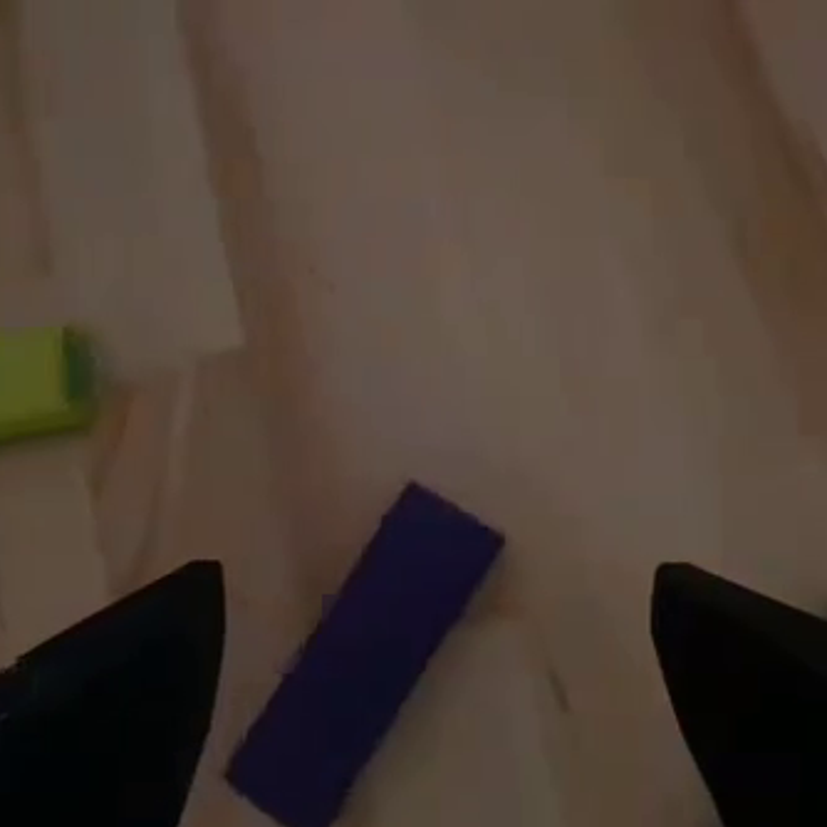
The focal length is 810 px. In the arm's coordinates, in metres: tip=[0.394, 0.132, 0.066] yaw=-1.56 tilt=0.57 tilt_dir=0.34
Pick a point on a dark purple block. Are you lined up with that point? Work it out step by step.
Dark purple block: at (365, 657)
Going straight down, the gripper lands at: (479, 589)
Error right in the picture ≈ -0.023 m
Error up in the picture ≈ -0.015 m
Picture right, in the arm's axes = (cos(yaw), sin(yaw)) = (cos(-1.56), sin(-1.56)) = (0.011, -1.000)
Picture up, in the arm's axes = (-sin(yaw), cos(yaw)) = (1.000, 0.011)
Move = error right × picture right + error up × picture up = -0.023 × (0.011, -1.000) + (-0.015) × (1.000, 0.011) = (-0.015, 0.023) m
New position = tip + move = (0.394, 0.132) + (-0.015, 0.023) = (0.379, 0.155) m
Distance to move = √((-0.015)² + 0.023²) = 0.027 m
Lined up (within 0.02 m)? 0.027 ≥ 0.02, so no
